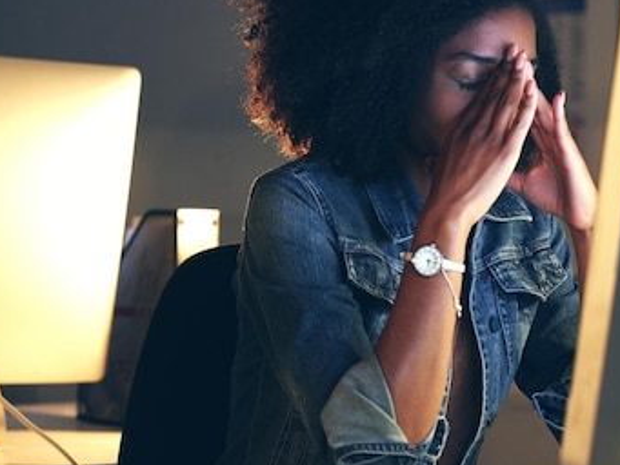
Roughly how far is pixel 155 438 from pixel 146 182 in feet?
4.85

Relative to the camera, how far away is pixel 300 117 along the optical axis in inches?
68.2

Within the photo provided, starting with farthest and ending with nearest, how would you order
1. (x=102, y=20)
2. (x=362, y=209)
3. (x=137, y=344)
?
(x=102, y=20), (x=137, y=344), (x=362, y=209)

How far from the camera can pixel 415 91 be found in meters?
1.66

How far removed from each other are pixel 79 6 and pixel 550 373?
1843 millimetres

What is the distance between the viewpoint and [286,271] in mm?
1514

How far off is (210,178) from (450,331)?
4.61 ft

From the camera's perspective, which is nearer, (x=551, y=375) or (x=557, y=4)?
(x=551, y=375)

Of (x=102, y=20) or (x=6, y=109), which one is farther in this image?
(x=102, y=20)

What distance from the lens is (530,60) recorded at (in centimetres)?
166

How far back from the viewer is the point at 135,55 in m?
3.10

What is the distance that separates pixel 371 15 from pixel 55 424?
2.65 ft

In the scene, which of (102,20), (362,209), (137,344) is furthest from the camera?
(102,20)

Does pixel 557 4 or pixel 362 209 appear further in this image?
pixel 557 4

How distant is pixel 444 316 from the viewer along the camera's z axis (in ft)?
4.90

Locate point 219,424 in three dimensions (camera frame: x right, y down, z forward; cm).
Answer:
(-10, 21, 165)

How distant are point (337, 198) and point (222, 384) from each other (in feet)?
0.80

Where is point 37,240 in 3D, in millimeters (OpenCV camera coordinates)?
(-337, 10, 1844)

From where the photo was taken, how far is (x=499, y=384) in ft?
5.46

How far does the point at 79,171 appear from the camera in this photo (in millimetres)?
1852

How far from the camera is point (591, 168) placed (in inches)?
90.4

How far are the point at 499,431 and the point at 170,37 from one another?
110 centimetres

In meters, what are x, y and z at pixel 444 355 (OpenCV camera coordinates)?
(0.13, 0.12, 1.49)
